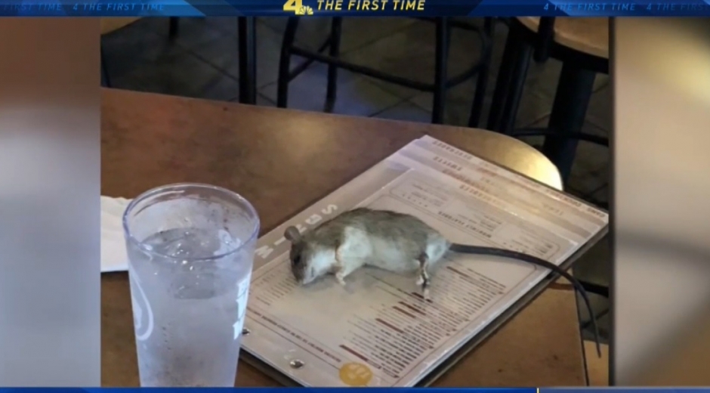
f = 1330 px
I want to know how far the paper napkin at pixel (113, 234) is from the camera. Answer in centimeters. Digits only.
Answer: 109.4
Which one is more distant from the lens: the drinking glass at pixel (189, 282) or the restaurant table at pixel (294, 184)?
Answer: restaurant table
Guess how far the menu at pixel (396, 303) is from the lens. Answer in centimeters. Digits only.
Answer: 101.2
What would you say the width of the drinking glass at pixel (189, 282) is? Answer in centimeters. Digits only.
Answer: 8.2
